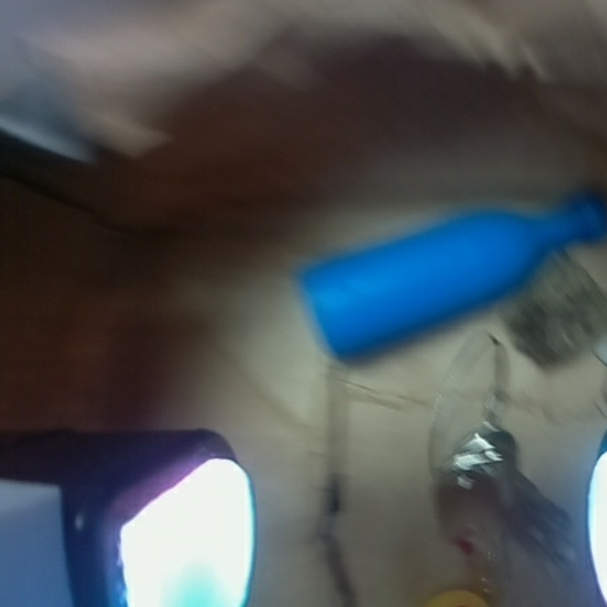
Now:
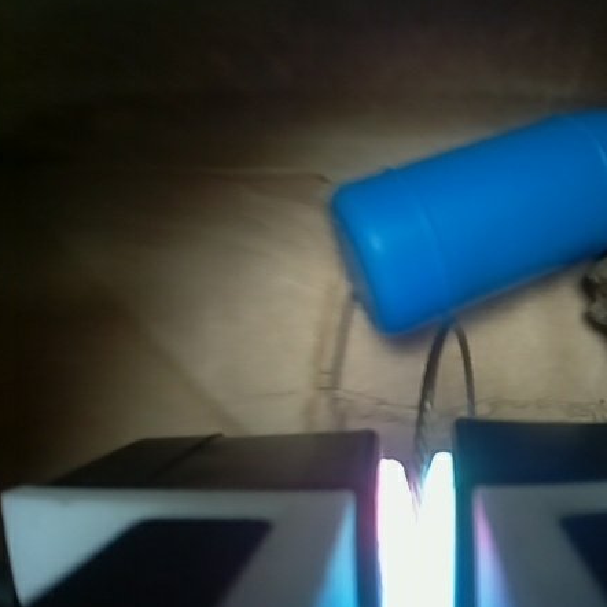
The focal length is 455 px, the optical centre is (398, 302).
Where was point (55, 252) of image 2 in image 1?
[161, 286]
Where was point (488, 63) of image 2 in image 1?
[440, 162]
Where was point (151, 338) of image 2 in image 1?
[220, 343]
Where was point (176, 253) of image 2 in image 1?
[236, 289]
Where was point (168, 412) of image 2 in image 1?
[228, 390]
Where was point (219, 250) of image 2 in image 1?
[263, 287]
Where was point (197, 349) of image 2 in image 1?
[247, 350]
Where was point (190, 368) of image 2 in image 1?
[243, 363]
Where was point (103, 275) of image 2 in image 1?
[191, 302]
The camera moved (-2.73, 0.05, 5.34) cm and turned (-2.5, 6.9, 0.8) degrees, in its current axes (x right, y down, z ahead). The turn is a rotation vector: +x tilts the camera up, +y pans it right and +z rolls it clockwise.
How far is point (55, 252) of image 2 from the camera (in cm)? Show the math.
Same point in image 1: (161, 286)
Lens distortion: too large to triangulate
Estimated depth ≈ 10.5 cm
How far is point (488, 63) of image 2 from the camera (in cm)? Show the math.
Same point in image 1: (440, 162)
Lens distortion: small
With the camera's turn undone = (440, 162) rotated by (2.5, -6.9, -0.8) degrees = (383, 140)
Disparity in x = 383 − 488 = -105 px
Pixels from centre = 383 − 398 = -15 px
Depth = (focal length × move right − pixels from centre × move ahead) / disparity = (455 × (-2.73) − (-15) × 5.34) / (-105) = (-1242.15 − (-80.1)) / (-105) = -1162.05 / (-105) = 11.1 cm
